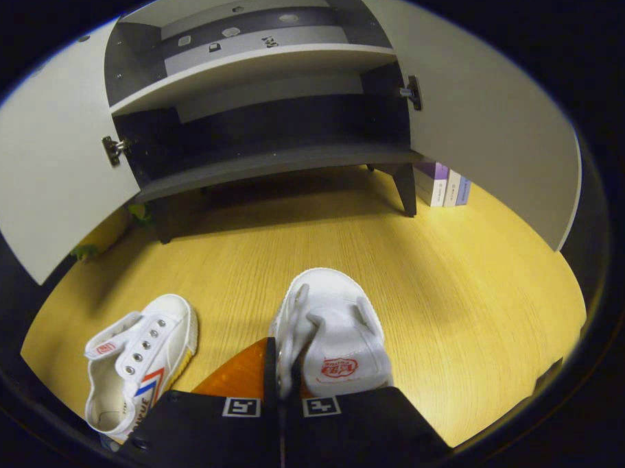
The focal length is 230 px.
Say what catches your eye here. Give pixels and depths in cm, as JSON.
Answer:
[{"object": "cabinet", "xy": [264, 149], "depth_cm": 38.1}, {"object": "floor", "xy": [455, 265], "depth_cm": 25.6}]

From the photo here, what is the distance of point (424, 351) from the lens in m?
0.17

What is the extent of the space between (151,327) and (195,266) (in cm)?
15.5

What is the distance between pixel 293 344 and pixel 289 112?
54.2 centimetres

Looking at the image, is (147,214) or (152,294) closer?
(152,294)

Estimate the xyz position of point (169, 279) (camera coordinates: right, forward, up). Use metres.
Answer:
(-0.213, 0.273, -0.078)

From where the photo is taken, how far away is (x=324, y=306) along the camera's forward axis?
147 mm

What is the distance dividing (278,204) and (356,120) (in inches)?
12.83

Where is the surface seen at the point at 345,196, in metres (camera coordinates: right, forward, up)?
(0.068, 0.436, 0.084)

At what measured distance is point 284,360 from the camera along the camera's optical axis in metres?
0.11

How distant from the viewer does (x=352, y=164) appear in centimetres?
29.0

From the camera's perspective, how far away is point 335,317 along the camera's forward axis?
5.41 inches

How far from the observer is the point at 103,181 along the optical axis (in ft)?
0.64

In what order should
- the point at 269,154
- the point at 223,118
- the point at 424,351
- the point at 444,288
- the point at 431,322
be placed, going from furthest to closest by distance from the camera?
the point at 223,118, the point at 269,154, the point at 444,288, the point at 431,322, the point at 424,351

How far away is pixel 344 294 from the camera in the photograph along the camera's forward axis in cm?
16.3

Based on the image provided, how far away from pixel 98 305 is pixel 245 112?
571mm

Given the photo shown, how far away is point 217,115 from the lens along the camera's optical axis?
43.8 cm

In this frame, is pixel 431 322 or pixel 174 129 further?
pixel 174 129
